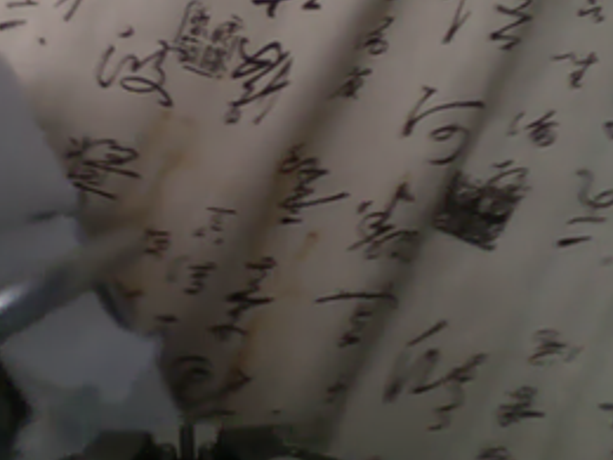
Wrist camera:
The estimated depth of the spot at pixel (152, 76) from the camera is 49.5 cm.
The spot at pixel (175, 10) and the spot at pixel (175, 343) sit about 15.7 cm from each other.
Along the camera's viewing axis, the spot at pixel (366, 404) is 50.6 cm out.
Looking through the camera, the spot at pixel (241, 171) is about 49.6 cm away.
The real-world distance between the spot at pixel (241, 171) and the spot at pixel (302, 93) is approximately 4.6 cm.
